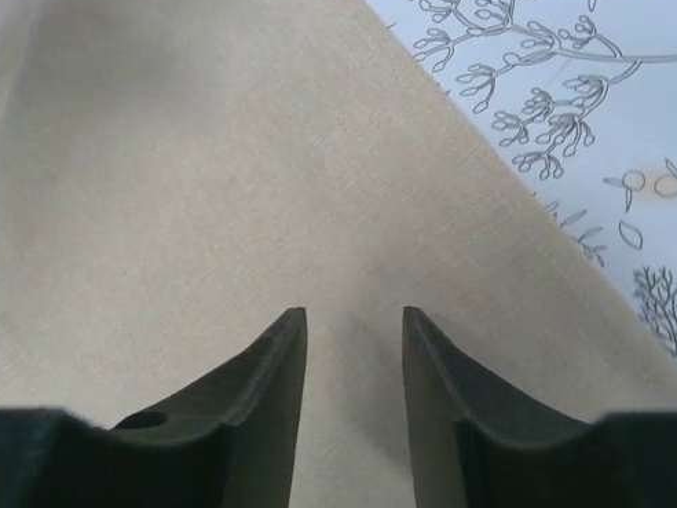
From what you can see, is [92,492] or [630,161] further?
[630,161]

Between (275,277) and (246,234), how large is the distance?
2.3 cm

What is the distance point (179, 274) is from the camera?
228 millimetres

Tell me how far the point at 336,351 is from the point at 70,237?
15.4 cm

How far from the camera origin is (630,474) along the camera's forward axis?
0.031m

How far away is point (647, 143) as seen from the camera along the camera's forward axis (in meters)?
0.158

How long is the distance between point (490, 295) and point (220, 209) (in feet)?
0.380

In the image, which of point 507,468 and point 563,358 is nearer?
point 507,468

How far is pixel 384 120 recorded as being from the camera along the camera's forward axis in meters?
0.199

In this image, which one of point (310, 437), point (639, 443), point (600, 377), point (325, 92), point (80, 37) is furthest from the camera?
point (80, 37)

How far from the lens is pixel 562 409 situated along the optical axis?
15.4 centimetres

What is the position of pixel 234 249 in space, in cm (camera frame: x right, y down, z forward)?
(-4.1, -0.2, 21.8)

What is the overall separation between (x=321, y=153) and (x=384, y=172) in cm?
2.9

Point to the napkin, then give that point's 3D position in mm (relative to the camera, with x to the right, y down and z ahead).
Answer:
(165, 190), at (-76, -28, 242)

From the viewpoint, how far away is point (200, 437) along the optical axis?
63 millimetres

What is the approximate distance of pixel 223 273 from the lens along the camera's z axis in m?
0.218

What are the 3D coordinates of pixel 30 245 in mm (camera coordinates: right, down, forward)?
(-155, -4, 276)

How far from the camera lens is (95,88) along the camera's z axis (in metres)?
0.278
